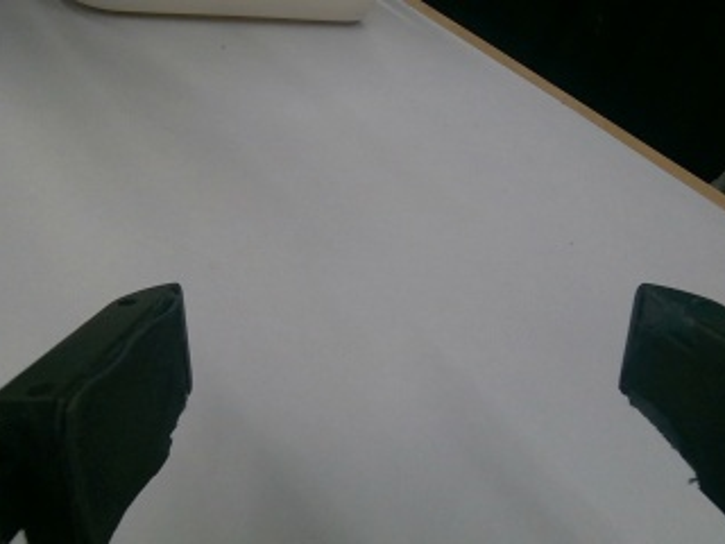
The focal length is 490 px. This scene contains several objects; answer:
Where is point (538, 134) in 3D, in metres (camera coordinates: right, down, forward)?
(0.129, -0.100, 0.359)

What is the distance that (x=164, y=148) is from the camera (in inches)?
8.75

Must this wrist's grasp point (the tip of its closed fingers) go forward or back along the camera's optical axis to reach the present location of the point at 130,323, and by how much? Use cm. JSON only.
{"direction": "back", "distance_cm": 3.7}

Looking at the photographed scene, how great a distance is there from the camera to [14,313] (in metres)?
0.147

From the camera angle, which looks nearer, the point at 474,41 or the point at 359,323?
the point at 359,323

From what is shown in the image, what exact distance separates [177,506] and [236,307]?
68mm

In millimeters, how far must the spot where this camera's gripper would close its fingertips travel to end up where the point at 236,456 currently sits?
66

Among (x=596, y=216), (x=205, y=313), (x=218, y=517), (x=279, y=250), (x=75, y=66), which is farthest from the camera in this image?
(x=596, y=216)

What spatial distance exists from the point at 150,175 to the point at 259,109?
0.086 meters

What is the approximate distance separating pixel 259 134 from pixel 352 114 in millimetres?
69

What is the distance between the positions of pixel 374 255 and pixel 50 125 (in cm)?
15.1

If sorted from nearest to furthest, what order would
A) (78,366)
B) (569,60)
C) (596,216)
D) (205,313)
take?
(78,366)
(205,313)
(596,216)
(569,60)

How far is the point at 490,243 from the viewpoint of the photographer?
0.245 meters

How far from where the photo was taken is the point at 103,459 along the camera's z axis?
63 millimetres

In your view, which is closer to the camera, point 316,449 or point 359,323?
point 316,449

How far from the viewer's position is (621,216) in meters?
0.306

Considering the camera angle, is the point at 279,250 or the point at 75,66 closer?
the point at 279,250

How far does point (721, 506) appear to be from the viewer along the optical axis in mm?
70

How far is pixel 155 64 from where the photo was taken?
0.272 meters

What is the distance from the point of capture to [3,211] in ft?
0.563

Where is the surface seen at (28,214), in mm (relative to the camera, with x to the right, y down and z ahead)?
(-119, -21, 174)

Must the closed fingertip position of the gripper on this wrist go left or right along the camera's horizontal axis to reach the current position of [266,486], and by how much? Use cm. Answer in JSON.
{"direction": "left", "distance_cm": 3.5}

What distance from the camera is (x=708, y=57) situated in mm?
1281

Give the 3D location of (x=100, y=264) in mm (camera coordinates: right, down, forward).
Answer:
(-90, -3, 169)

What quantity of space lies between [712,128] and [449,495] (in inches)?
62.89

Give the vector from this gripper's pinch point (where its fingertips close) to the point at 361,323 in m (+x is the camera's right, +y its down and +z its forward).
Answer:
(-0.009, 0.011, 0.072)

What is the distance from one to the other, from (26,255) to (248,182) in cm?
9.2
